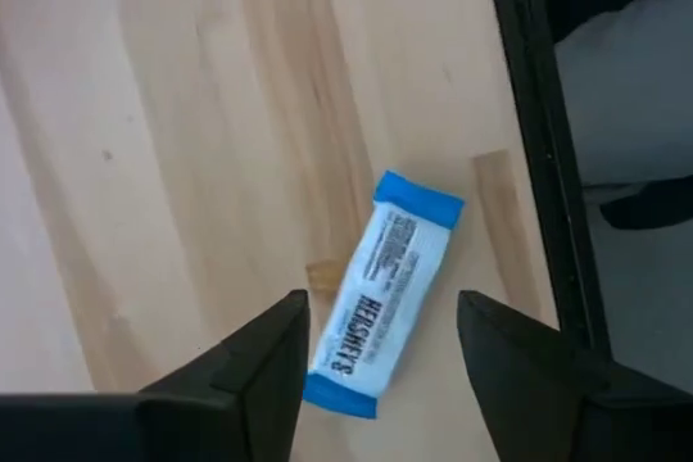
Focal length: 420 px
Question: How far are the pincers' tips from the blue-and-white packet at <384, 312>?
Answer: 5 centimetres.

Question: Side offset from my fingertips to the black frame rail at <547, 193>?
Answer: Right 7 centimetres.

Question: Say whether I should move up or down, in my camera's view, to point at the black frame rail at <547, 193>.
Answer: Up.

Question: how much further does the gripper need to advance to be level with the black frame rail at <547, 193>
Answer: 7 centimetres.

